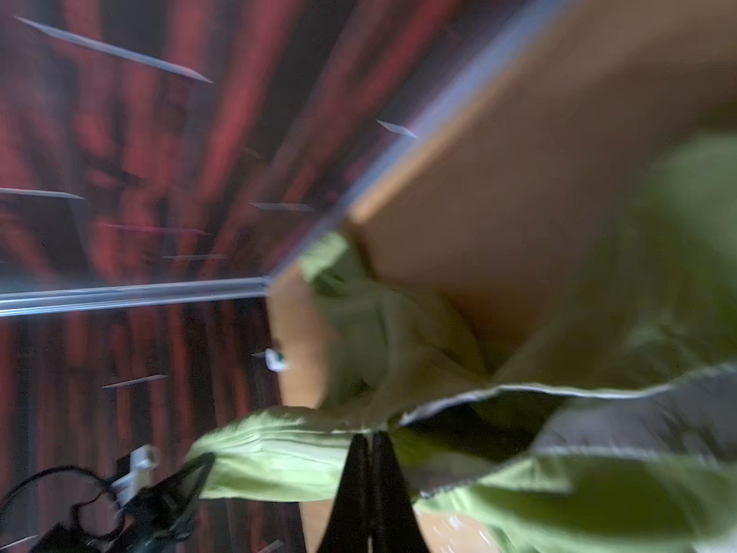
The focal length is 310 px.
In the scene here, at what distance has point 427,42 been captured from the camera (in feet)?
1.073

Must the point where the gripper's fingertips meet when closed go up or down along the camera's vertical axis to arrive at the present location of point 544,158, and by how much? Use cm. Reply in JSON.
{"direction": "up", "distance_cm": 15.9}

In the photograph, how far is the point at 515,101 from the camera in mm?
322

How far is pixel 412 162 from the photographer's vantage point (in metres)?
0.439

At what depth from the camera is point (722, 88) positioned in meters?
0.212

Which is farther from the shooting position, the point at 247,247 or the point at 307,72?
the point at 247,247

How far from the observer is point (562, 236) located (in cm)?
29.5

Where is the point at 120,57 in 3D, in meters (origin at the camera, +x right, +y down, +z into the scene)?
(-0.207, -0.171, 0.255)

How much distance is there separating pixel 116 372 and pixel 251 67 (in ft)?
2.496

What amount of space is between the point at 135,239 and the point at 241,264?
27.6 centimetres

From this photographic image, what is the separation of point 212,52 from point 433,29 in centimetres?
21.6

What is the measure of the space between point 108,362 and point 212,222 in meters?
0.463

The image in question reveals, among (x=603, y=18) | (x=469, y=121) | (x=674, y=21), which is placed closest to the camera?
(x=674, y=21)

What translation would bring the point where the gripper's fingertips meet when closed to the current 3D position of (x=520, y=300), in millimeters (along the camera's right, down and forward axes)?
(163, -26, 235)

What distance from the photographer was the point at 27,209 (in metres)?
0.399

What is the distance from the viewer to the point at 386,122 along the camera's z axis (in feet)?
1.416

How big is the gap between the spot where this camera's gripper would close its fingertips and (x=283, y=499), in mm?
497

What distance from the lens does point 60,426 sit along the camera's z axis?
2.131 feet

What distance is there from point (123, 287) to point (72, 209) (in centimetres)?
39.7

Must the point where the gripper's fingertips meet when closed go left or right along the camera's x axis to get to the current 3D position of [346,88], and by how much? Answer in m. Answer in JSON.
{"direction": "left", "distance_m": 0.024}

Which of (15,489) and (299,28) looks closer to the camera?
(299,28)

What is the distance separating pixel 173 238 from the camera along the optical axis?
1.897 ft

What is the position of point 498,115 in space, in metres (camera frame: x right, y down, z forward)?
(0.143, -0.166, 0.338)

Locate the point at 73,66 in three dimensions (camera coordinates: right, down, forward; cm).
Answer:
(-24.3, -16.2, 25.1)

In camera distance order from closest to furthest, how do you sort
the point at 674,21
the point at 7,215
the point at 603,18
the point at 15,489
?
the point at 674,21
the point at 603,18
the point at 7,215
the point at 15,489

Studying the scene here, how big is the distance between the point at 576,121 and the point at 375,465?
32.9 centimetres

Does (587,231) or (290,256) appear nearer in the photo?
(587,231)
